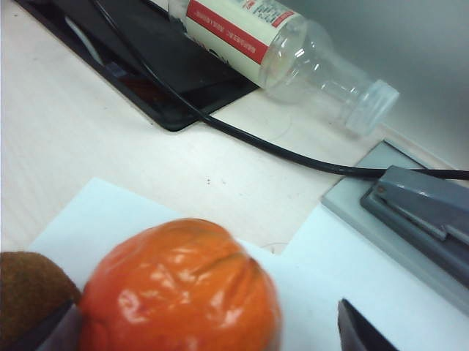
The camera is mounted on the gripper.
### Going to the plastic bottle seen at (282,43) after the stapler seen at (425,212), would the gripper head right or left?
left

### Is `depth(the kiwi seen at (28,292)) - depth(the plastic bottle seen at (282,43))` positive or negative?
negative

### Going from the bottom of the image toward the top, which do you get to later: the stapler seen at (425,212) or the kiwi seen at (28,292)?
the stapler

### From the camera's view, the space between the plastic bottle seen at (282,43) and the stapler seen at (425,212) lies on which side of the plastic bottle seen at (282,43), right or left?
right

### Which statement about distance from the camera is true: the kiwi seen at (28,292) is nearer or the plastic bottle seen at (282,43) is nearer?
the kiwi is nearer

### Where, right or left, would the black tray seen at (159,71) be in a top-bottom flipped copy of the picture?
left

